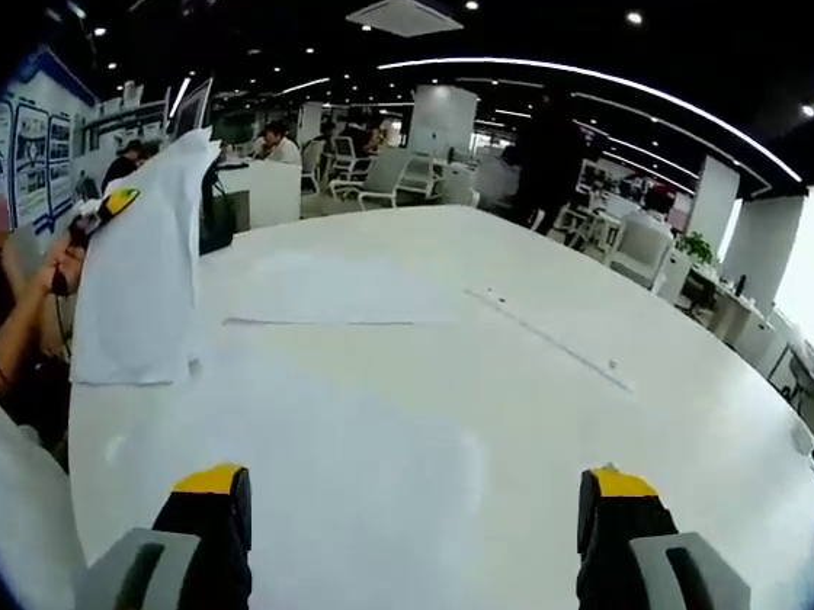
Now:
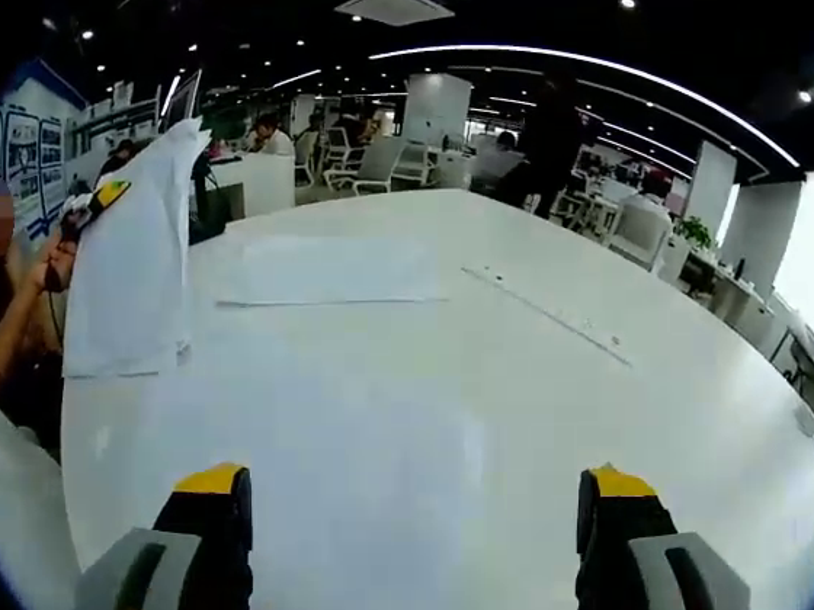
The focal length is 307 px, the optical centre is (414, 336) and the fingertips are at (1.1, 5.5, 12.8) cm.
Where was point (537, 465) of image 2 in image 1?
[534, 484]
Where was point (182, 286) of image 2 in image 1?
[193, 299]
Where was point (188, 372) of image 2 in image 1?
[198, 385]
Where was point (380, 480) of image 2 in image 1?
[381, 495]
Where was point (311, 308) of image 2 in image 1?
[319, 328]
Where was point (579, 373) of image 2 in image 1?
[576, 398]
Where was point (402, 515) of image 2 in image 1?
[403, 529]
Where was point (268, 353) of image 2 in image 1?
[277, 371]
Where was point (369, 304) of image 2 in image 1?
[375, 326]
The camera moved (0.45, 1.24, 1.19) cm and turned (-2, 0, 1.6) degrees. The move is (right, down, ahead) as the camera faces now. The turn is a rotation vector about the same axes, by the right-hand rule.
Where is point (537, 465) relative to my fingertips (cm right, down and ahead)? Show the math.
Match in image 1: (534, 484)
Lens distortion: too large to triangulate
Estimated depth ≈ 20.5 cm
Right of the camera ≈ 9.3 cm
Down from the camera ≈ 9.9 cm
Offset = (right, down, depth) − fingertips = (9.3, 9.9, 20.5) − (1.1, 5.5, 12.8) = (8.2, 4.4, 7.7) cm
Would the fingertips close on that exact spot? no
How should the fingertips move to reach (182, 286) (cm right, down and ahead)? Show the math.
Match in image 1: (193, 299)
Lens distortion: too large to triangulate
Estimated depth ≈ 22.0 cm
Right of the camera ≈ -21.4 cm
Down from the camera ≈ -4.6 cm
Offset = (right, down, depth) − fingertips = (-21.4, -4.6, 22.0) − (1.1, 5.5, 12.8) = (-22.5, -10.1, 9.2) cm
Would the fingertips close on that exact spot? no
